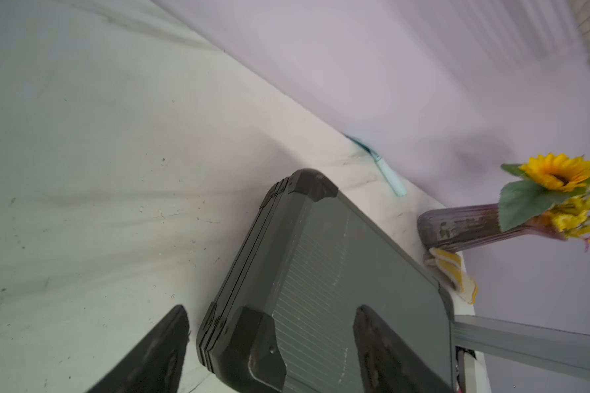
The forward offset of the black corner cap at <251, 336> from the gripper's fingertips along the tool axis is 4.4 cm.
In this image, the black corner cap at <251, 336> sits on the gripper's left.
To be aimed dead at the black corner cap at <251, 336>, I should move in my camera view down.
